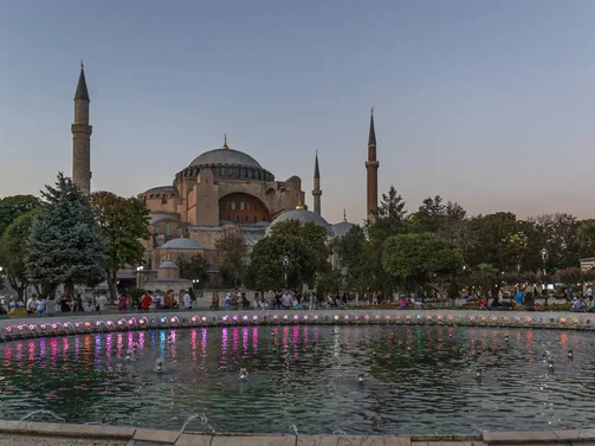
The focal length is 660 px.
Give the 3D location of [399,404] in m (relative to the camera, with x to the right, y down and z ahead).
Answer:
(1.39, 2.47, 9.05)

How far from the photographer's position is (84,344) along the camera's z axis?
16971mm

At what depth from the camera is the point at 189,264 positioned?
55.1 meters

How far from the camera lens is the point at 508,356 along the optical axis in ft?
46.2

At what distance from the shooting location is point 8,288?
47.0m

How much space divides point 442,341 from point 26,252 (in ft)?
61.3

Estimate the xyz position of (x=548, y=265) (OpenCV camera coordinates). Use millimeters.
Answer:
(20078, 3411, 53117)

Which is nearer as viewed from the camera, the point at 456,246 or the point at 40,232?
the point at 40,232

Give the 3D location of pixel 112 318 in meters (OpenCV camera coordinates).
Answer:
(-5.89, 3.06, 21.16)

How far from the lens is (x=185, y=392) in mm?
9924

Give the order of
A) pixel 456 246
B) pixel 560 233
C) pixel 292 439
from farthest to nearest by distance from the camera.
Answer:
1. pixel 560 233
2. pixel 456 246
3. pixel 292 439

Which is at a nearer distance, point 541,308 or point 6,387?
point 6,387

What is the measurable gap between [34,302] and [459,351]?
50.6 feet

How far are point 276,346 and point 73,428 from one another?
10.8 meters

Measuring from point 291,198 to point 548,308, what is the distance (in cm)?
5186

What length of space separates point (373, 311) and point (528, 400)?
49.9 ft

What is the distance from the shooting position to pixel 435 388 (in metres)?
10.2

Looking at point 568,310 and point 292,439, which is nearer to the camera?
point 292,439

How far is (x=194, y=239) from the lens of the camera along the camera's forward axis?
2551 inches

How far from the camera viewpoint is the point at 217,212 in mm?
68191

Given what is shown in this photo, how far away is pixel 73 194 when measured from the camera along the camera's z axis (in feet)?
87.7

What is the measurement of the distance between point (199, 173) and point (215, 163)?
565 cm

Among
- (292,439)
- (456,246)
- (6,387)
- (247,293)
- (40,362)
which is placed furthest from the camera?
(247,293)
